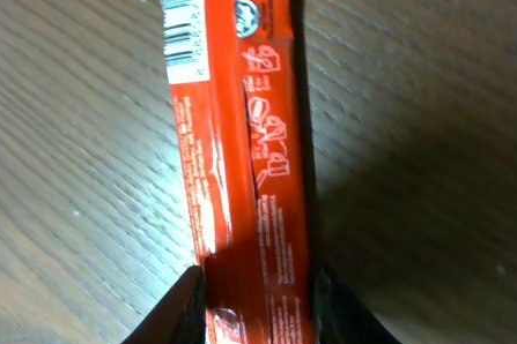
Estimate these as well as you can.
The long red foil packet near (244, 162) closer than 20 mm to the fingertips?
No
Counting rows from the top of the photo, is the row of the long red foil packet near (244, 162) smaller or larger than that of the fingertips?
Smaller
